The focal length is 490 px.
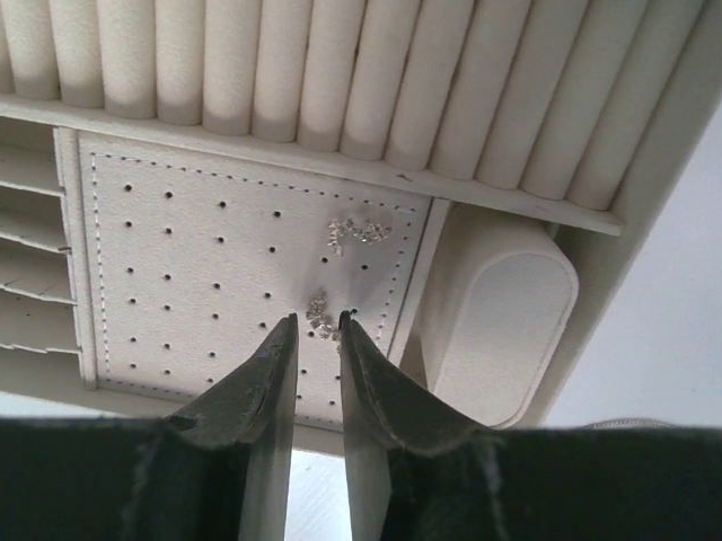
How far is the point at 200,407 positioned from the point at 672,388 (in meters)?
0.270

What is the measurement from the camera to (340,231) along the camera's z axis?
0.139 meters

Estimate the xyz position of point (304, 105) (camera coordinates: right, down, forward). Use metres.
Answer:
(-0.016, -0.046, 0.134)

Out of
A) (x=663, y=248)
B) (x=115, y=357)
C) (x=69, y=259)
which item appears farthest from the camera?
(x=663, y=248)

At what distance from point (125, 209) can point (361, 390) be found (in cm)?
9.6

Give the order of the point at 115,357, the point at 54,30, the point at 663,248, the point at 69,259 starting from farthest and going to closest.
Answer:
the point at 663,248
the point at 115,357
the point at 69,259
the point at 54,30

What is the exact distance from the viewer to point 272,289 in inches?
6.06

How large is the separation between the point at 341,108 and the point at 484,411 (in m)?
0.106

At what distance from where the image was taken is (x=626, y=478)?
0.032m

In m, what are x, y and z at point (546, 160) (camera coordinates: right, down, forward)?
(0.051, -0.031, 0.139)

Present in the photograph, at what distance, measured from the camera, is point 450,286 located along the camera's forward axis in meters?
0.146

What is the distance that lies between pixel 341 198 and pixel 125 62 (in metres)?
0.069

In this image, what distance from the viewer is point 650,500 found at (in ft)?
0.104

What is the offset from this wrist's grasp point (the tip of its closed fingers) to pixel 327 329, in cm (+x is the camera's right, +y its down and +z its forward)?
(0.2, 0.3, 1.1)

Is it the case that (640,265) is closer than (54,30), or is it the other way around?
(54,30)

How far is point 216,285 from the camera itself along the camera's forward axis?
155mm

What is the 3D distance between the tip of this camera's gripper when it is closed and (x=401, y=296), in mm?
27

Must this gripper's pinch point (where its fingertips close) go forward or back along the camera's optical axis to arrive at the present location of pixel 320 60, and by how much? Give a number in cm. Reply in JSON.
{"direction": "back", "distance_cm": 2.2}

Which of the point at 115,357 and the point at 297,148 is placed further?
the point at 115,357

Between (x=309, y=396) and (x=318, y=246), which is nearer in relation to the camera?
(x=318, y=246)

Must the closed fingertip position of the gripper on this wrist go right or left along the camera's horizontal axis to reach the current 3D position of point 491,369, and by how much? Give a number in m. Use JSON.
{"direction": "right", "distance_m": 0.053}

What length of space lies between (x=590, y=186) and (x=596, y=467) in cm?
12.5

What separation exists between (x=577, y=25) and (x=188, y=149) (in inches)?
4.12

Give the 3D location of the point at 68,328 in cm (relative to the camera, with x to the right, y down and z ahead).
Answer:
(-11.0, 2.2, 17.4)

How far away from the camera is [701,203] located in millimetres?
217

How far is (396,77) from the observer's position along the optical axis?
0.129 m

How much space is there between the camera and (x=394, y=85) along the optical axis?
5.12 inches
